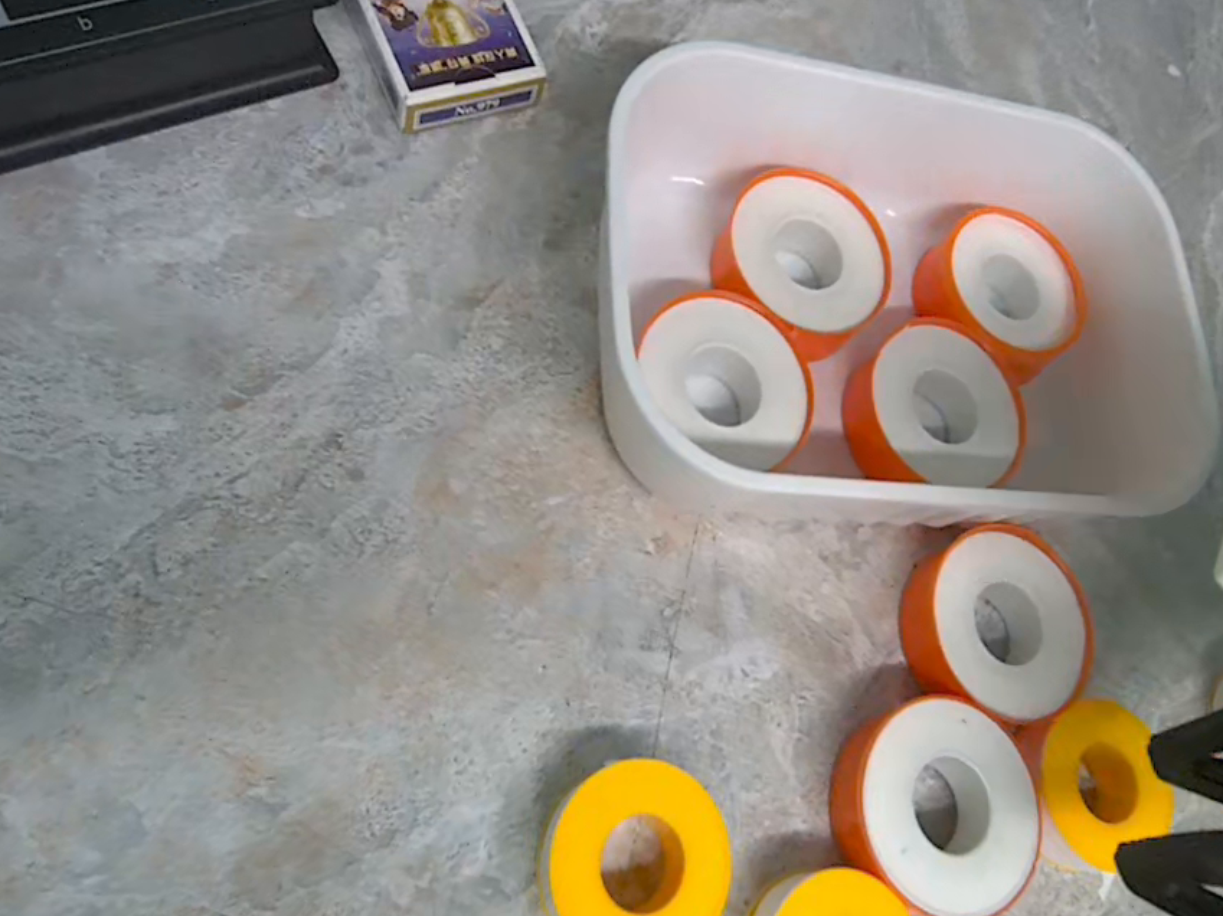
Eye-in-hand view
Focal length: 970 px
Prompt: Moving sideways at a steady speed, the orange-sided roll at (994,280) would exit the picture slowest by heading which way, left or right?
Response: Left.

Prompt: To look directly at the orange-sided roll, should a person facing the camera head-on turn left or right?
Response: Left.

